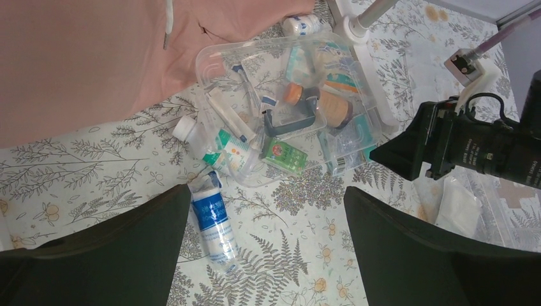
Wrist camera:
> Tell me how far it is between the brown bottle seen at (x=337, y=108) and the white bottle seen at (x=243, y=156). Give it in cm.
15.9 cm
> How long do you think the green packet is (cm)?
6.3 cm
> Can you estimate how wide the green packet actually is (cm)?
3.6 cm
